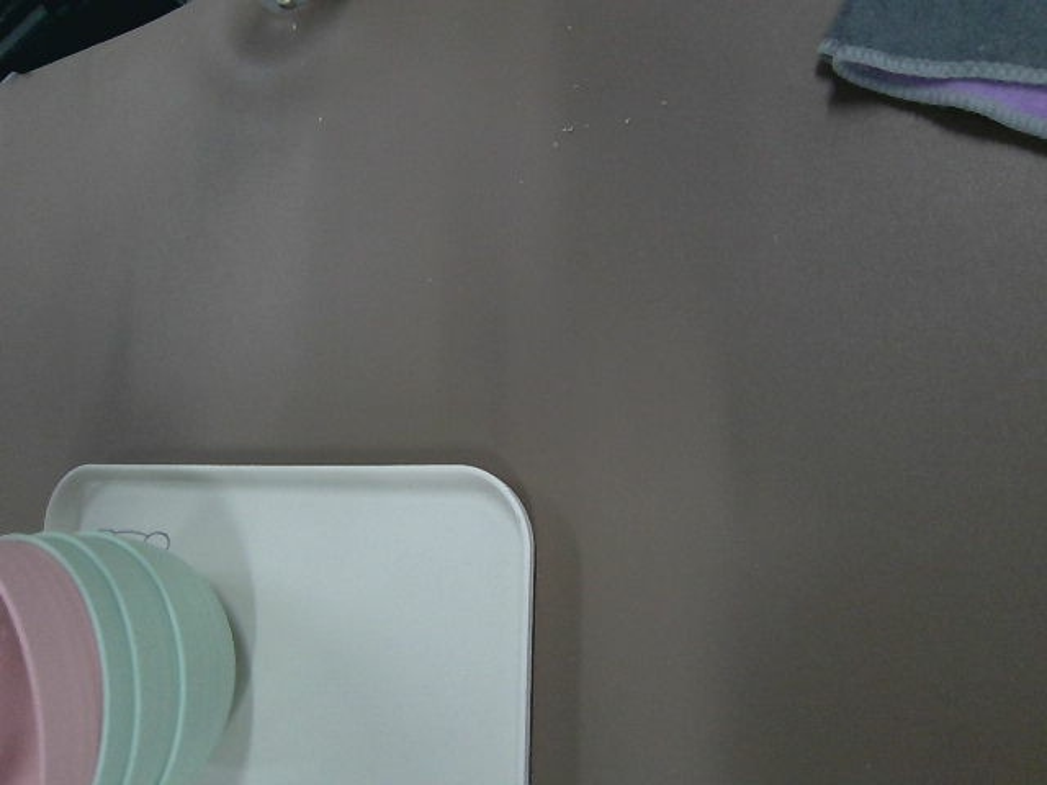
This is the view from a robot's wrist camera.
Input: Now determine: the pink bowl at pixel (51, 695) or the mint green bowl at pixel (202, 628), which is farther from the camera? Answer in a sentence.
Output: The mint green bowl lies farther out.
